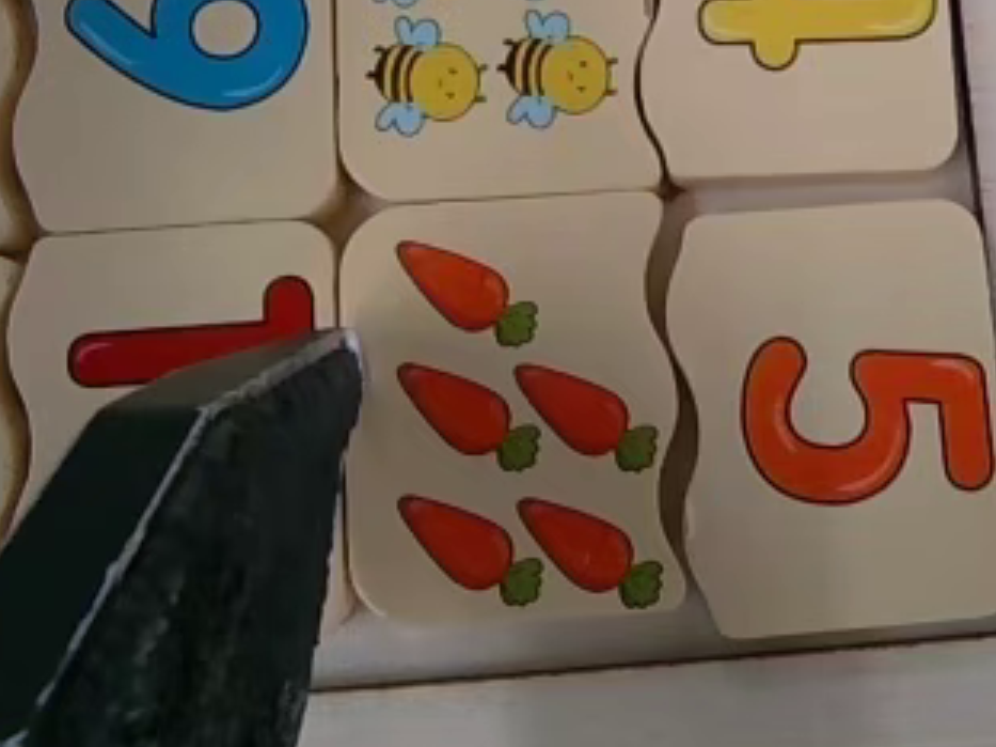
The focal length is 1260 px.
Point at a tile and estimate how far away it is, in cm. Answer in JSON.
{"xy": [831, 331], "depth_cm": 11.0}
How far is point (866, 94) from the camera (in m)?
0.113
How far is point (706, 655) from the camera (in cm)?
10.9
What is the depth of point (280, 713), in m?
0.084
